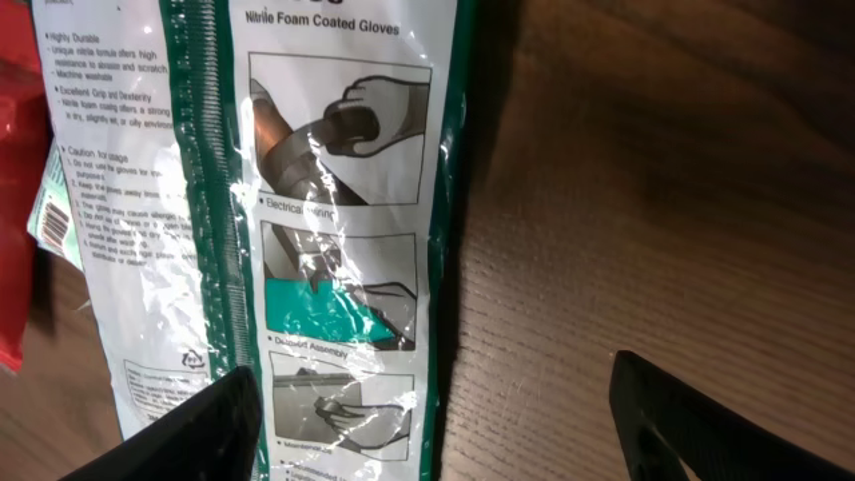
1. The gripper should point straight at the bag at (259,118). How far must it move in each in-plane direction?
0.046 m left / 0.052 m up
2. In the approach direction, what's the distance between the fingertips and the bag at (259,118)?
0.051 m
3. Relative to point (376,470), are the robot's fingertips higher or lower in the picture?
higher
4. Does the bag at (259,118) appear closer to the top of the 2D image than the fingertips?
yes
